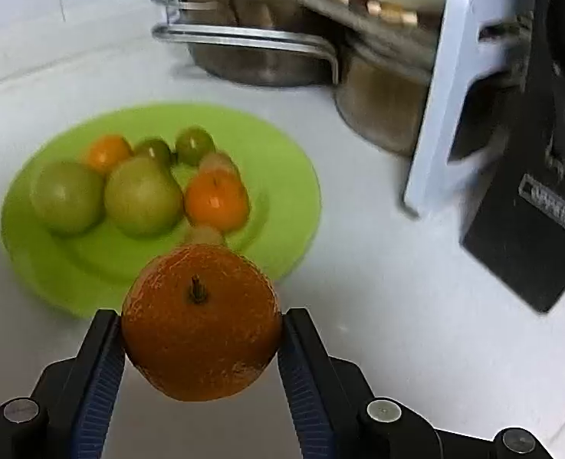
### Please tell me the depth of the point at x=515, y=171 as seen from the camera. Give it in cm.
26.7 centimeters

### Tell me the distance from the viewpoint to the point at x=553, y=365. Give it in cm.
25.5 centimeters

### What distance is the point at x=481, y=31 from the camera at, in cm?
25.7 centimeters

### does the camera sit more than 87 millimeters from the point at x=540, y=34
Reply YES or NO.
YES

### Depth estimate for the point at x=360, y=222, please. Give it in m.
0.334 meters

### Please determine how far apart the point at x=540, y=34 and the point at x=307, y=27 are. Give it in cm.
24.9 centimeters

